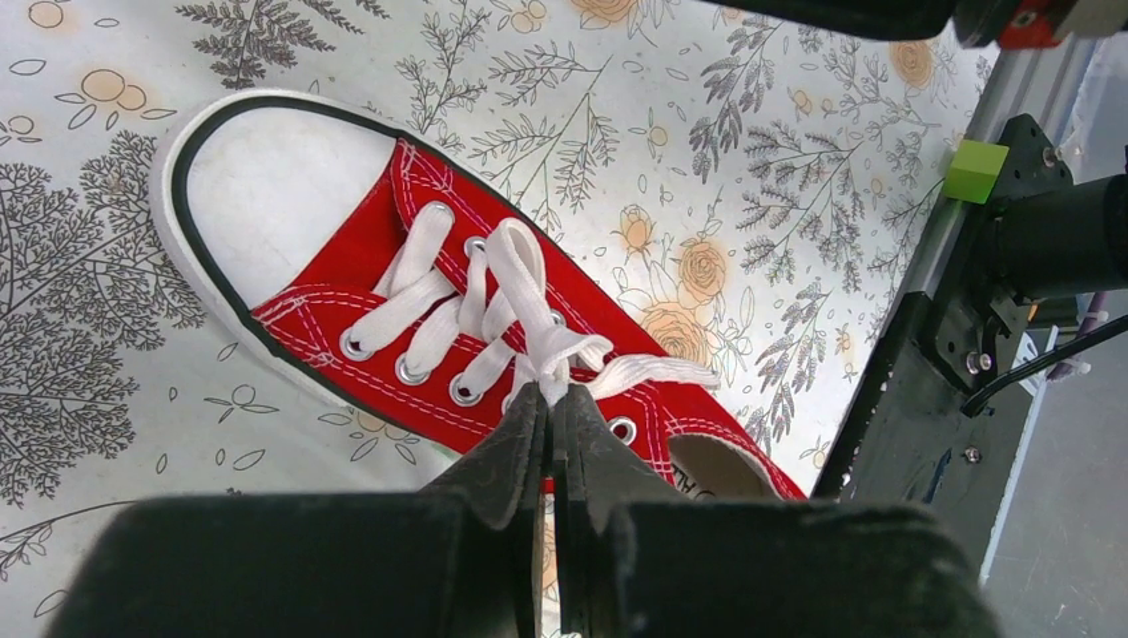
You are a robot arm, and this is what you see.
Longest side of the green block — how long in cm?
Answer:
3.6
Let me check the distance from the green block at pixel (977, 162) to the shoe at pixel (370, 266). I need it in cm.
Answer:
36.2
